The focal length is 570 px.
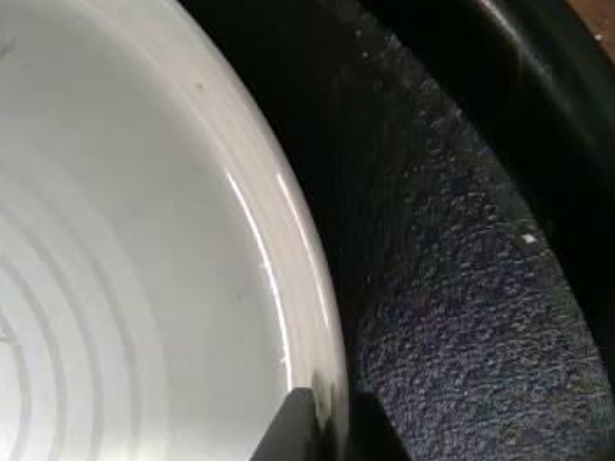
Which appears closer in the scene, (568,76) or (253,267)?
(568,76)

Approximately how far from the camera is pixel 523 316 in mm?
96

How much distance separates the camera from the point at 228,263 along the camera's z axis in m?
0.10

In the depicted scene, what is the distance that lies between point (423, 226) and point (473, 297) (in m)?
0.01

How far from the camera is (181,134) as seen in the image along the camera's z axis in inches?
3.68

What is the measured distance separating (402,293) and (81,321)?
5.6 cm

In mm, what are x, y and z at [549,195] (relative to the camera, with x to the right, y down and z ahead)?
(37, -5, 85)

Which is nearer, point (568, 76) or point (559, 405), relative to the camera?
point (568, 76)

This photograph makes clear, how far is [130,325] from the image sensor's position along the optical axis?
0.10 m

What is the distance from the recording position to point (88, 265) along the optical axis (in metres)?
0.10

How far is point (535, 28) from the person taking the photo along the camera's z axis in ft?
0.23

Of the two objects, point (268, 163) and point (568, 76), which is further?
point (268, 163)

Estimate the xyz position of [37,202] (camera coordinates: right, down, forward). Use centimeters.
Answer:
(-4.6, -0.5, 9.8)

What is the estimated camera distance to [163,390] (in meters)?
0.10

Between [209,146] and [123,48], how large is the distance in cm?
2.1

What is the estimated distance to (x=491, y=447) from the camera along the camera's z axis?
10.1 centimetres

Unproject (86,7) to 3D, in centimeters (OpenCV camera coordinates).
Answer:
(-3.5, -3.6, 9.1)

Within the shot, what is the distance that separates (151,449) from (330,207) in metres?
0.06

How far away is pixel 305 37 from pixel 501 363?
6.4 centimetres

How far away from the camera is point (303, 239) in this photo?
94 millimetres

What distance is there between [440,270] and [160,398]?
54 mm
